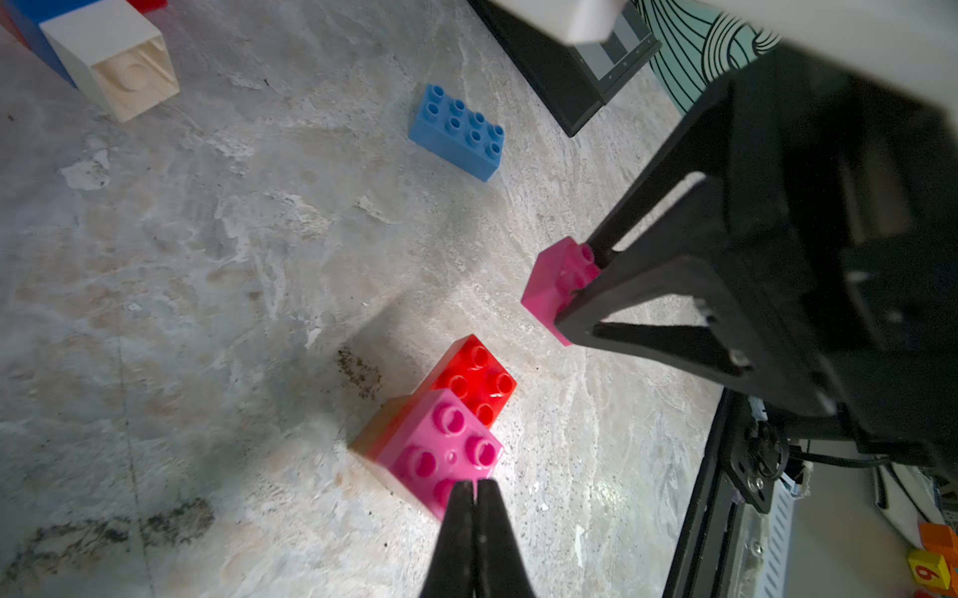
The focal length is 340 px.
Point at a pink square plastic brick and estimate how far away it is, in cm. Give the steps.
Location: (564, 270)
Edges: (544, 325), (577, 244)
Apparent size = sqrt((577 - 544)^2 + (325 - 244)^2) = 87 px
True size ≈ 3.5 cm
Distance = focal length * true size / apparent size = 340 * 3.5 / 87 = 13.7 cm
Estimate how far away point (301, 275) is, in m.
0.176
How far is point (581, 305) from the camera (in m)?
0.118
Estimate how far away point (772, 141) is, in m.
0.073
